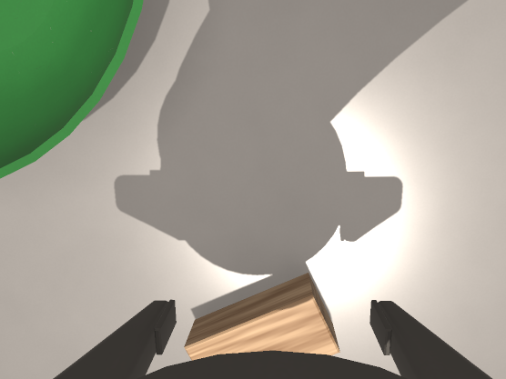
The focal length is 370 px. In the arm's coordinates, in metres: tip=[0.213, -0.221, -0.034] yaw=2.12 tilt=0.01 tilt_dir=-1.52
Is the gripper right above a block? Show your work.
Block: pixel (268, 324)
Going straight down, the gripper lands at: (274, 256)
Error right in the picture ≈ -0.003 m
Error up in the picture ≈ -0.022 m
Picture right, in the arm's axes = (cos(yaw), sin(yaw)) = (cos(2.12), sin(2.12)) = (-0.522, 0.853)
Picture up, in the arm's axes = (-sin(yaw), cos(yaw)) = (-0.853, -0.522)
Move = error right × picture right + error up × picture up = -0.003 × (-0.522, 0.853) + (-0.022) × (-0.853, -0.522) = (0.020, 0.009) m
New position = tip + move = (0.213, -0.221) + (0.020, 0.009) = (0.233, -0.212) m
Length of the move = √(0.020² + 0.009²) = 0.022 m
Lined up (within 0.02 m)? 0.022 ≥ 0.02, so no
